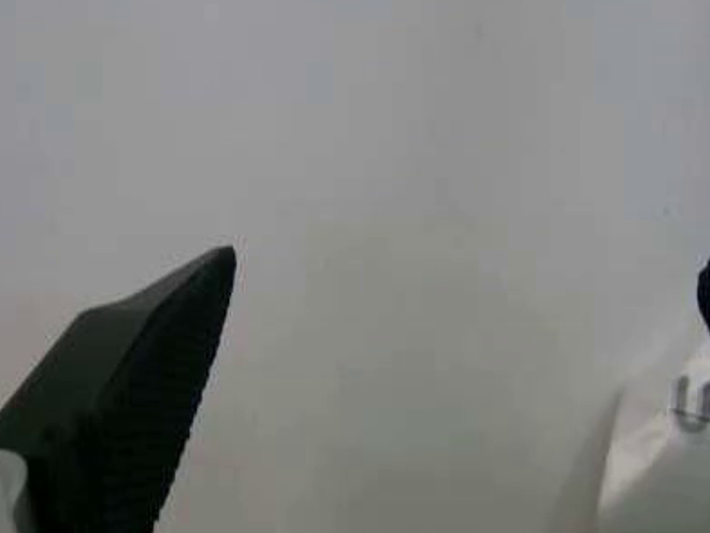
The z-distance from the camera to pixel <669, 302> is 434 millimetres.
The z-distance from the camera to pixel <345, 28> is 434 millimetres.
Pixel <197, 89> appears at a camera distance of 454 millimetres.
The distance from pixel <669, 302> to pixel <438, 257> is 183 millimetres.
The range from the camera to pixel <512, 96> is 426 millimetres.
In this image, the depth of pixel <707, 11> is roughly 399 millimetres.
